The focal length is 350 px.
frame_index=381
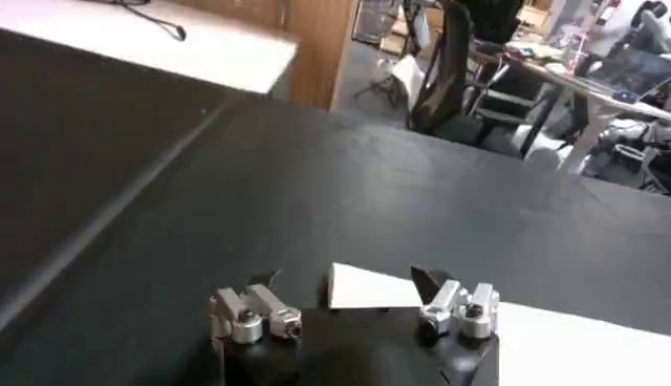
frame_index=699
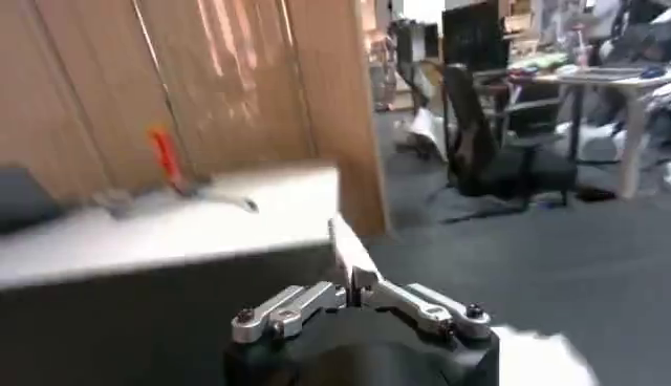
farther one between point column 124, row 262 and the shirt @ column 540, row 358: point column 124, row 262
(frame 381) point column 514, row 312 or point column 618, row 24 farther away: point column 618, row 24
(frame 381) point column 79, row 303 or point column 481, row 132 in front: point column 79, row 303
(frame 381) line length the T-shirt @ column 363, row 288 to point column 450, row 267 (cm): 9.9
